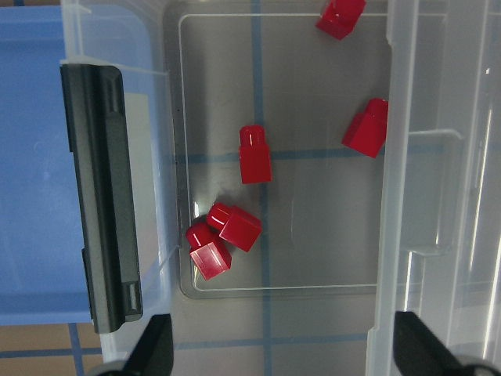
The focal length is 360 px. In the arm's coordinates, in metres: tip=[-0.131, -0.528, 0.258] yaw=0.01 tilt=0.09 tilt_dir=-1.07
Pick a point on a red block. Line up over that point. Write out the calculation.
Red block: at (240, 229)
Spot straight below the gripper: (255, 197)
Error right in the image ≈ -0.017 m
Error up in the image ≈ -0.026 m
Image right, in the arm's axes = (cos(yaw), sin(yaw)) = (cos(0.01), sin(0.01)) = (1.000, 0.010)
Image up, in the arm's axes = (-sin(yaw), cos(yaw)) = (-0.010, 1.000)
Move = error right · image right + error up · image up = -0.017 · (1.000, 0.010) + (-0.026) · (-0.010, 1.000) = (-0.017, -0.026) m
New position = tip + move = (-0.131, -0.528) + (-0.017, -0.026) = (-0.148, -0.554) m
Distance to move = √((-0.017)² + (-0.026)²) = 0.031 m
Lined up to begin with (within 0.02 m)? 0.031 ≥ 0.02, so no
